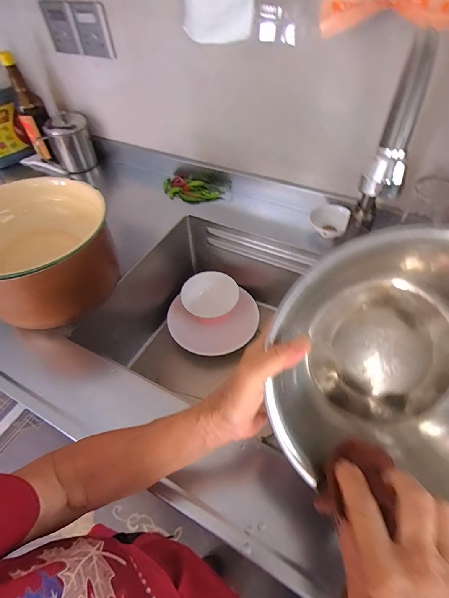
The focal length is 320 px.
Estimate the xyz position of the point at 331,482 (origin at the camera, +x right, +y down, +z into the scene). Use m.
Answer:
(0.084, 0.145, 0.254)

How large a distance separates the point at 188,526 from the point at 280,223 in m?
0.979

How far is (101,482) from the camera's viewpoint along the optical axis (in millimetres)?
301

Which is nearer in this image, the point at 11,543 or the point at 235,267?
the point at 11,543

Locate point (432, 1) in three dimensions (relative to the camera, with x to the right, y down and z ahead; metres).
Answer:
(0.227, -0.326, 0.356)

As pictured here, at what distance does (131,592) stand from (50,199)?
0.546 m

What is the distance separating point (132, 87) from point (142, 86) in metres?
0.035

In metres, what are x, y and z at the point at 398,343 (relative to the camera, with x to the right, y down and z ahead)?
(0.184, 0.047, 0.342)

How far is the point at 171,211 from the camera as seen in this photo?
0.750 metres

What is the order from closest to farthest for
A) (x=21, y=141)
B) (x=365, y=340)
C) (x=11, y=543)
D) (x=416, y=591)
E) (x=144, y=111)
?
1. (x=416, y=591)
2. (x=11, y=543)
3. (x=365, y=340)
4. (x=21, y=141)
5. (x=144, y=111)

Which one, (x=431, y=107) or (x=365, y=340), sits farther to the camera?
(x=431, y=107)

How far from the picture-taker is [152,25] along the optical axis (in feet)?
3.434

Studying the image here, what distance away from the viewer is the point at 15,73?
0.716 meters

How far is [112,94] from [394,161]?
109.1 centimetres

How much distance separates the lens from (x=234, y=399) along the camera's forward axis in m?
0.260

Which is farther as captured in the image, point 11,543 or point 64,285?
point 64,285

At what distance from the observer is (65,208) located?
537 millimetres

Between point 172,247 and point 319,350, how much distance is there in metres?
0.450

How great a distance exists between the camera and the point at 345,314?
35.0 centimetres

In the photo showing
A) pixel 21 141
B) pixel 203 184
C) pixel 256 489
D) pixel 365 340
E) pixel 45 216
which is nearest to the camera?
pixel 365 340

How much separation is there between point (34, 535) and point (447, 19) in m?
0.683

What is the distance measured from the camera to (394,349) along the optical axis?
0.343 metres

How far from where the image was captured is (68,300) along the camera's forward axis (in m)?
0.487
